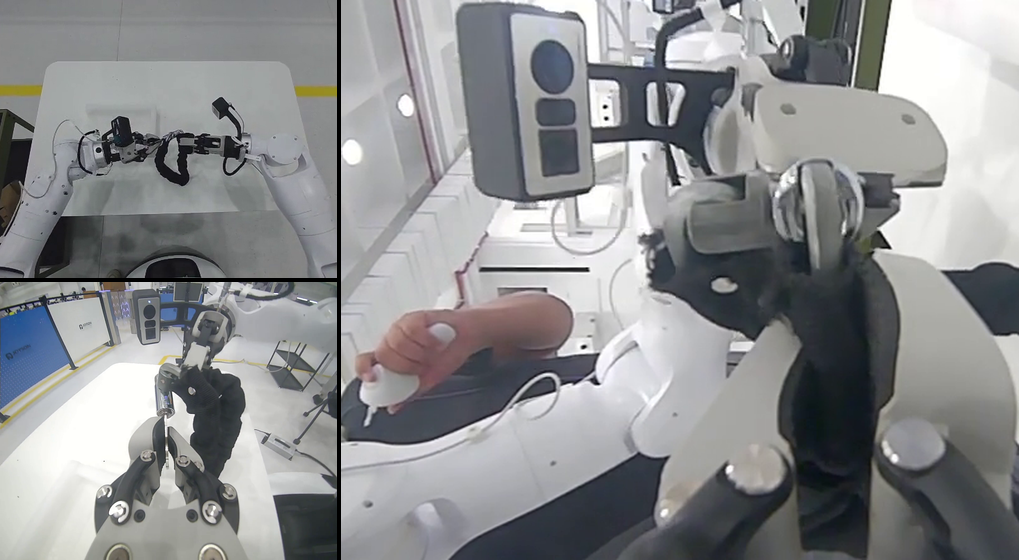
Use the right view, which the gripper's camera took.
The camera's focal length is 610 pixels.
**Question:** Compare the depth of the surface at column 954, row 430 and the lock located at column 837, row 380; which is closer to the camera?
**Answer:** The closer one is the surface at column 954, row 430.

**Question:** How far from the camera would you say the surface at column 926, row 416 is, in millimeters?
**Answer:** The camera is 88 mm from the surface at column 926, row 416.

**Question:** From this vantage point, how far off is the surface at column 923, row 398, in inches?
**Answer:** It's 3.5 in away.

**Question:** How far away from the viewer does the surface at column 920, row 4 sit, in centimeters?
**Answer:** Its depth is about 36.7 cm.

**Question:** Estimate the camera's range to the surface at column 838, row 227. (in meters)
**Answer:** 0.110 m, roughly.

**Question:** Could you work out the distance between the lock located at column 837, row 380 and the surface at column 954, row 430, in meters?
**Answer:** My estimate is 0.026 m.

